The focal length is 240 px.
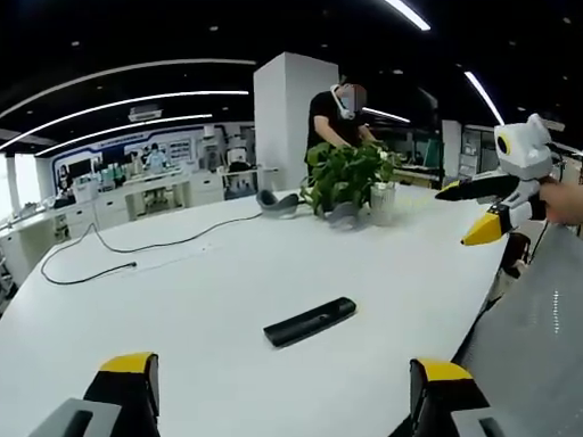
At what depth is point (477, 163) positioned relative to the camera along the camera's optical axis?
4.661 metres

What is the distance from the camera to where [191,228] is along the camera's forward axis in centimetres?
80.3

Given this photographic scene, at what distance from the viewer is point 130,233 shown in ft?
2.568

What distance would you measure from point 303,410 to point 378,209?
0.655 meters

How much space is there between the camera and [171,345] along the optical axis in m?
0.284

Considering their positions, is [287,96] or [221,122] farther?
[221,122]

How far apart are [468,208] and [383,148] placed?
623 millimetres

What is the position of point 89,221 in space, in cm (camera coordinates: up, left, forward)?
(3.1, 211.9, 187.0)

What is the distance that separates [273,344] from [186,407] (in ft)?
0.481

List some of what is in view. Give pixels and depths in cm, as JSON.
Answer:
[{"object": "slim black plastic remote control", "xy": [310, 321], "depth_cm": 32.8}, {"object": "white table", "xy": [196, 288], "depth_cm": 43.8}]

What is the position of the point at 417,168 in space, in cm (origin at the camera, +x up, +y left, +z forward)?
(43.1, -104.4, 178.6)

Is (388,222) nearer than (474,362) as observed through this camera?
No

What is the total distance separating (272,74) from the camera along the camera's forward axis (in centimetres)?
299.5

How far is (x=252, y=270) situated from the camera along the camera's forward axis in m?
0.505

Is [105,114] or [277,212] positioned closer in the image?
[277,212]

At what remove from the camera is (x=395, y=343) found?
28.1cm

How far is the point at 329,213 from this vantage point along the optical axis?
740 mm

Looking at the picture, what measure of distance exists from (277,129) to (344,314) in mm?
3161
